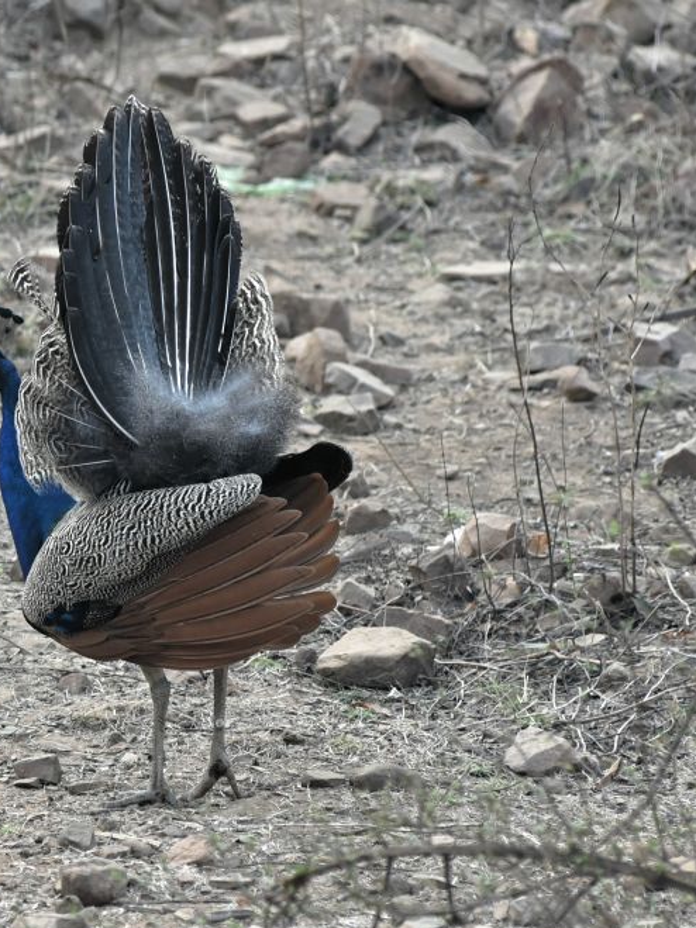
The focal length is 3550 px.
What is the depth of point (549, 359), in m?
14.18
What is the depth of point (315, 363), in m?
14.07
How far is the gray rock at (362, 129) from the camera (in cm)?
1850.0
